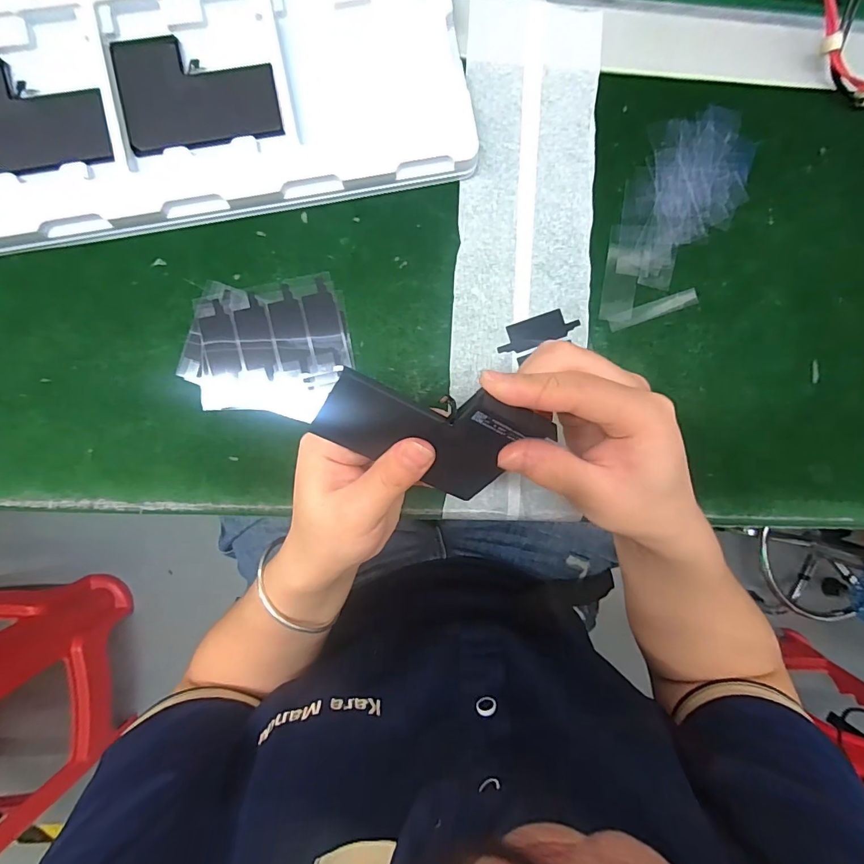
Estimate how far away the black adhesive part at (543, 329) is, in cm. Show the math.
Edges: (497, 349), (579, 320)
Actual size ≈ 5.8 cm
Apparent size = √((579 - 497)² + (349 - 320)²) = 87 px
Focal length ≈ 450 px
Depth = focal length × actual size / apparent size = 450 × 5.8 / 87 = 30.0 cm
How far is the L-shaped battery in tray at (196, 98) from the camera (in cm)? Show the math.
Edges: (120, 101), (274, 77)
Actual size ≈ 9.4 cm
Apparent size = √((274 - 120)² + (101 - 77)²) = 156 px
Depth = focal length × actual size / apparent size = 450 × 9.4 / 156 = 27.1 cm
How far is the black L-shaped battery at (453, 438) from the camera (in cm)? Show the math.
Edges: (310, 424), (555, 439)
Actual size ≈ 10.9 cm
Apparent size = √((555 - 310)² + (439 - 424)²) = 245 px
Depth = focal length × actual size / apparent size = 450 × 10.9 / 245 = 20.0 cm
